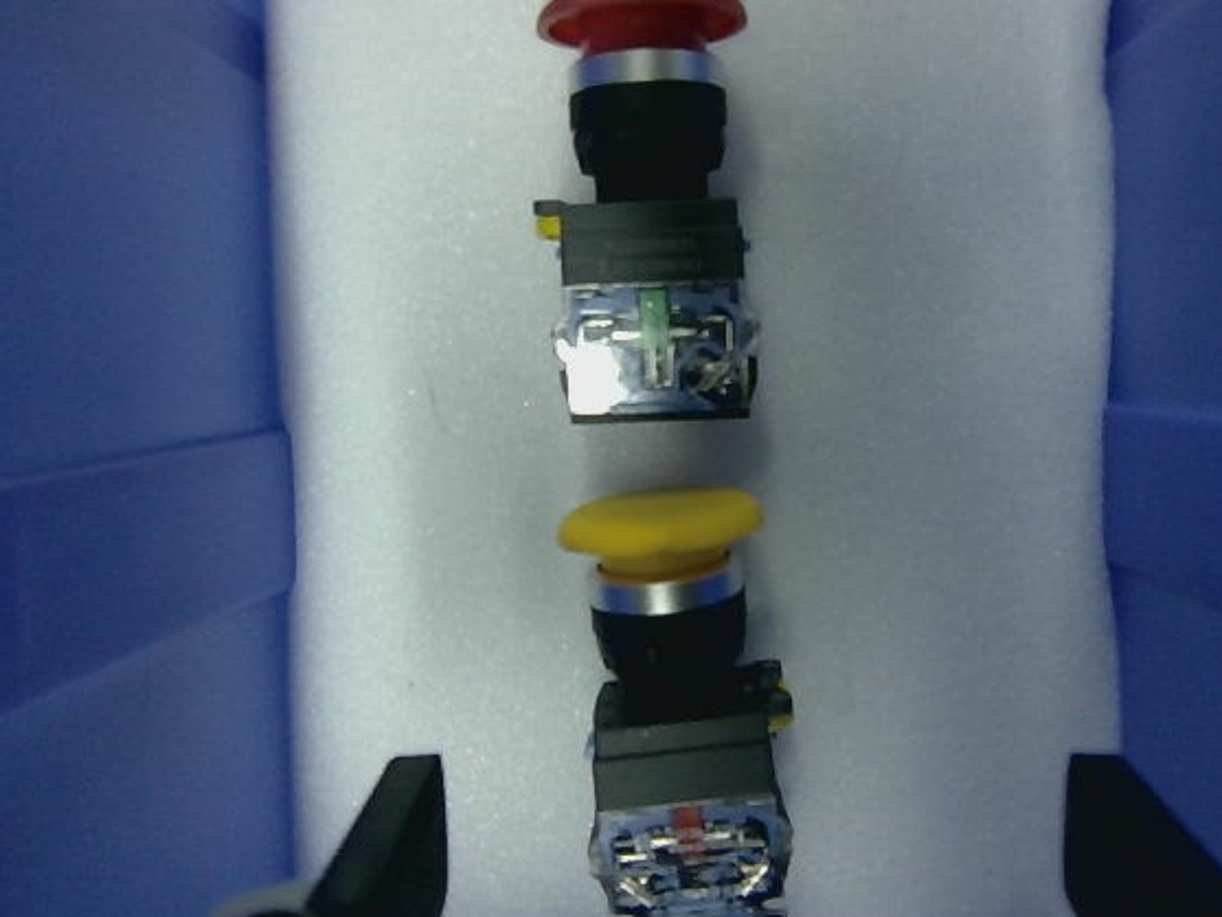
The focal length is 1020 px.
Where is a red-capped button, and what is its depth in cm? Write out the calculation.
Pixel: (628, 12)
Endpoints: (538, 21), (741, 9)
Span in the image = √((741 − 538)² + (21 − 9)²) = 203 px
Physical span ≈ 3.6 cm
Distance = focal length × physical span / span in the image = 1020 × 3.6 / 203 = 18.1 cm
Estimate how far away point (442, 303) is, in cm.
21.0
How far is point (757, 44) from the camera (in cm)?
20.8
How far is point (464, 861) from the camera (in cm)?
21.3
